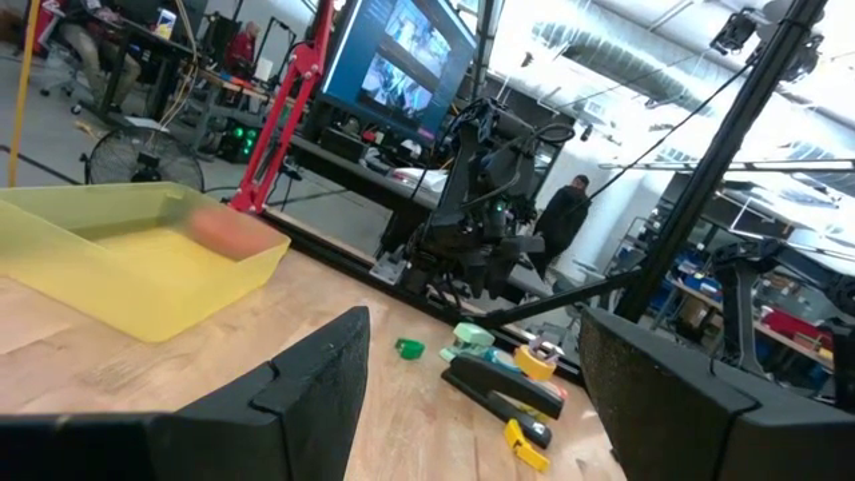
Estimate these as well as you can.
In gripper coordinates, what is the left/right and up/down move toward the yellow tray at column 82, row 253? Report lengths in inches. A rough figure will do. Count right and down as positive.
[-12, 3]

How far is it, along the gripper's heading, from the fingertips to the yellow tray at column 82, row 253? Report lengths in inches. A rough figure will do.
9

